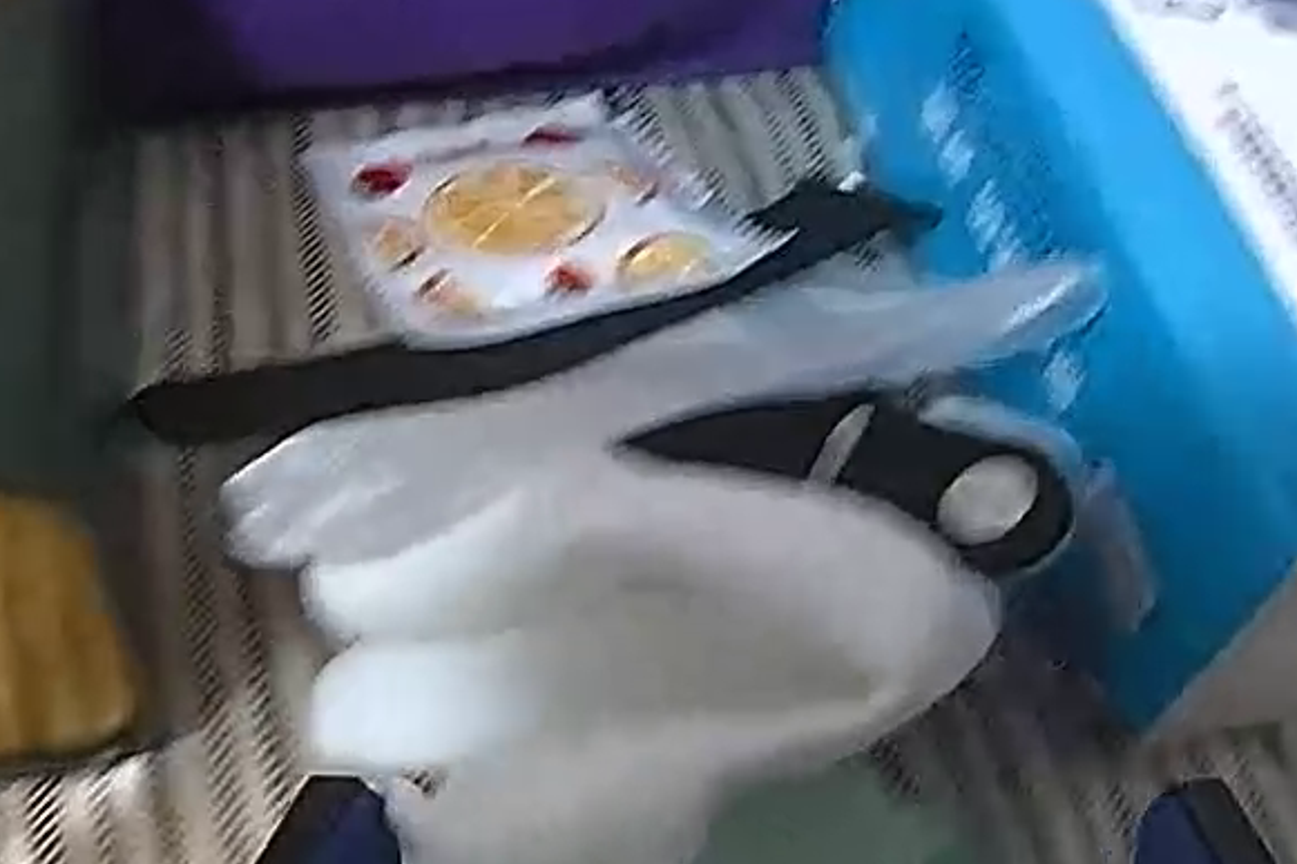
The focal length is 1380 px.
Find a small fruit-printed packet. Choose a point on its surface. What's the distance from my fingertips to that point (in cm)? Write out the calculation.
Where the fingertips would meet: at (766, 808), depth ≈ 13.1 cm
Small fruit-printed packet: at (498, 224), depth ≈ 22.1 cm
Forward = object depth - fingertip depth = 22.1 - 13.1 = 9.0 cm
Right of the fingertips ≈ -4.4 cm
Down from the fingertips ≈ -7.2 cm
Distance = √(forward² + right² + down²) = √(9.0² + (-4.4)² + (-7.2)²) = 12.3 cm
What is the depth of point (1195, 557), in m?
0.165
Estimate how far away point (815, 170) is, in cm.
25.2
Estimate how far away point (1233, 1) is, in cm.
21.3
